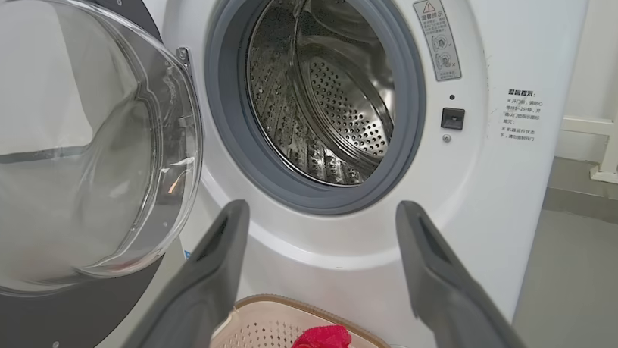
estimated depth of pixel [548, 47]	30.6cm
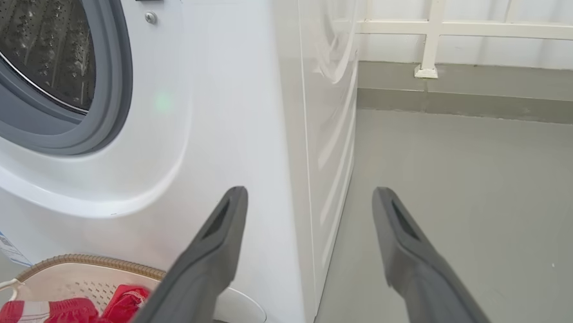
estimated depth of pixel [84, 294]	46.4cm
